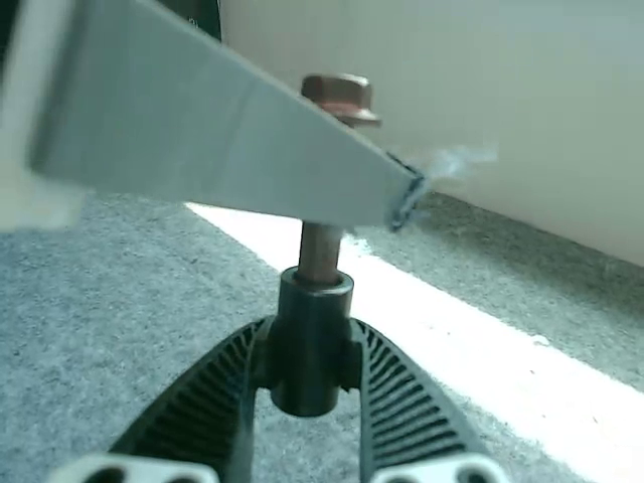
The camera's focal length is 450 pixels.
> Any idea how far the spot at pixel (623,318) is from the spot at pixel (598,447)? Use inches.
Best guess: 5.5 in.
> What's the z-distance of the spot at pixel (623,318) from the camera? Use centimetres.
Estimated at 35.5 cm.
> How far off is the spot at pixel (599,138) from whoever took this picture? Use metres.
Looks like 0.413 m.
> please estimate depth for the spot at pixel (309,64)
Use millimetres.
619 mm.
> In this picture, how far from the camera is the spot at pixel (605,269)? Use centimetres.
Close to 41.6 cm.
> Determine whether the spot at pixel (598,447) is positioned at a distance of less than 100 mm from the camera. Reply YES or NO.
NO.
